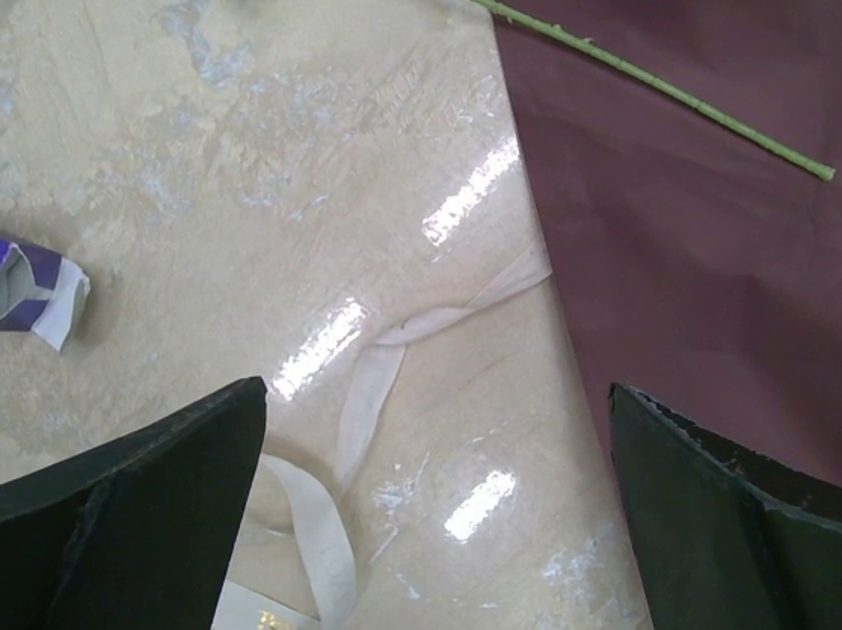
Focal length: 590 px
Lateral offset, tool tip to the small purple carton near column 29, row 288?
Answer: left: 22.1 cm
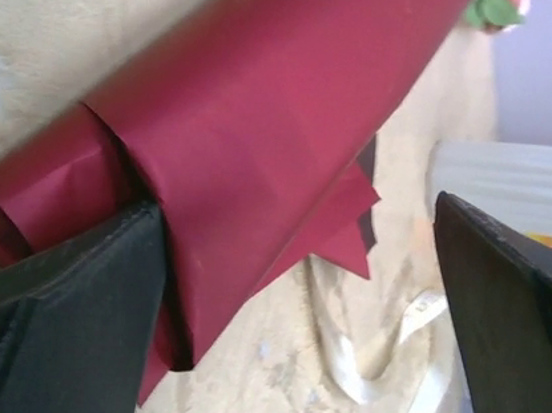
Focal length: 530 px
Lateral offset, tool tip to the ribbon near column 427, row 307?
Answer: right: 12.0 cm
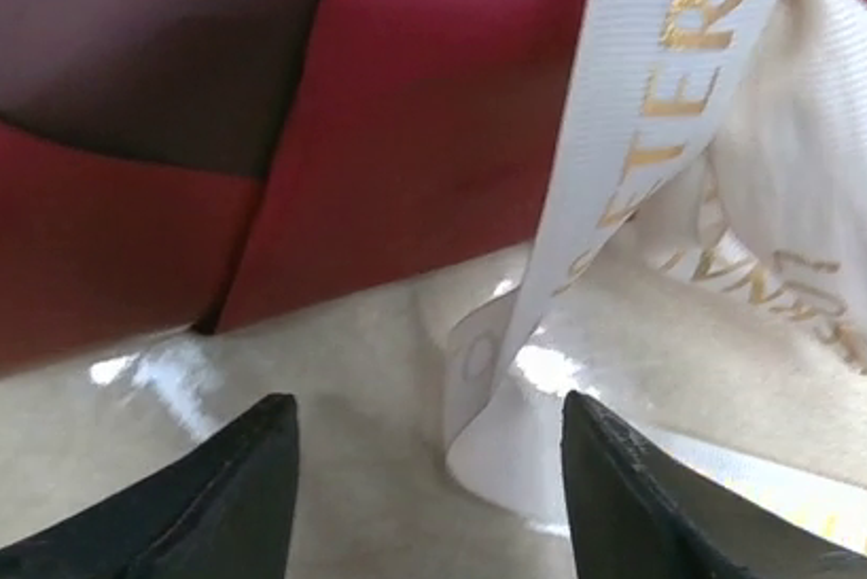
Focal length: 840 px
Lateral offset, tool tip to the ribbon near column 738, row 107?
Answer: right: 3.9 cm
